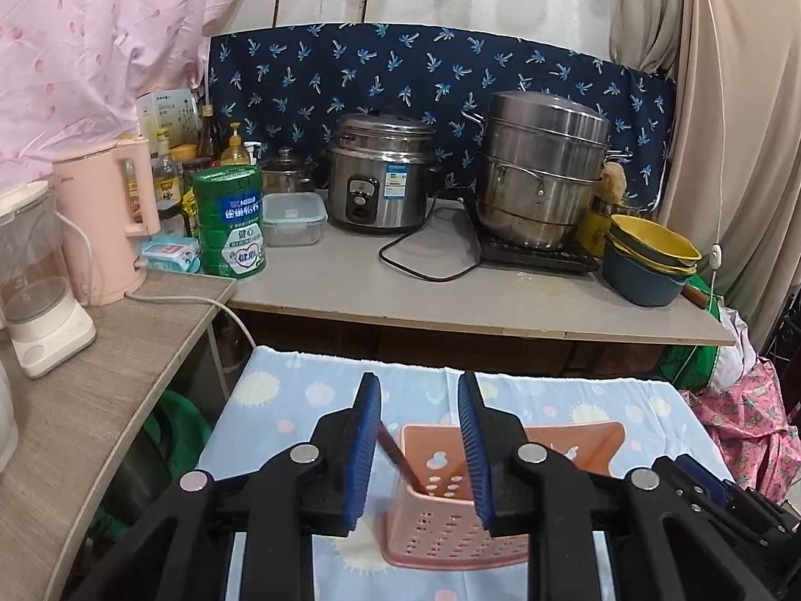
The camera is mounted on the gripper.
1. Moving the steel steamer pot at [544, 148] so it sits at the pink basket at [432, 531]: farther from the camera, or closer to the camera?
Closer
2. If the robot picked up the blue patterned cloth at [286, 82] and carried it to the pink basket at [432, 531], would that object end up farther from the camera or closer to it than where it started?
Closer
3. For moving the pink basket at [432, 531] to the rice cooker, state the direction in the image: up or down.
Up
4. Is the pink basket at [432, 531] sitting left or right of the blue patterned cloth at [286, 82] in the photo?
Right
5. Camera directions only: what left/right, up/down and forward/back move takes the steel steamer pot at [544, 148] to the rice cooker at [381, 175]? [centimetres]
32.5 cm left, then 3.3 cm down, then 10.9 cm forward
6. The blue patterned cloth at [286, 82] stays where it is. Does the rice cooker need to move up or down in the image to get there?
Up
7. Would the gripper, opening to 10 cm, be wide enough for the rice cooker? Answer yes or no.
No
